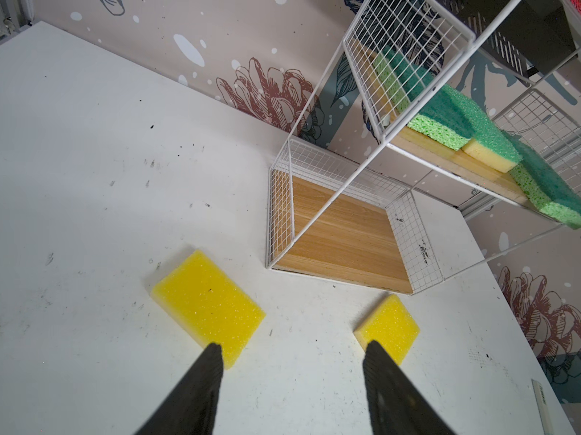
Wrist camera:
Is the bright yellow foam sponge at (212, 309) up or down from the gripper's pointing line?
It's down.

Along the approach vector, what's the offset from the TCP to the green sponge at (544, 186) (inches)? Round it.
Estimated 7 in.

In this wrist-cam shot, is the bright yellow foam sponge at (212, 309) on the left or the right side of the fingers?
Left, no doubt.

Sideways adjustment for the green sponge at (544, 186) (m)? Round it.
0.28 m to the right, approximately.

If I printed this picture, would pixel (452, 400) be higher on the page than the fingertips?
No.

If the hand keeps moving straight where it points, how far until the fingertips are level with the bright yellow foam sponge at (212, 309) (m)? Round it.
0.14 m.

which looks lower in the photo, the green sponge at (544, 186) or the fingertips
In the photo, the fingertips appear lower than the green sponge at (544, 186).

